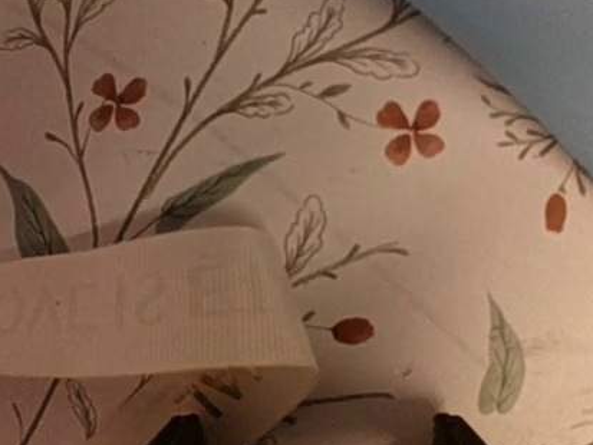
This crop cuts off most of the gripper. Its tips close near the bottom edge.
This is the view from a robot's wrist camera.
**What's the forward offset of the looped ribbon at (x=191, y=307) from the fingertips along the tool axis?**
0.009 m

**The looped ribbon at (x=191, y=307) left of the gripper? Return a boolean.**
true

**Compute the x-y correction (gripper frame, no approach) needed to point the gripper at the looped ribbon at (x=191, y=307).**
0.024 m left / 0.029 m up

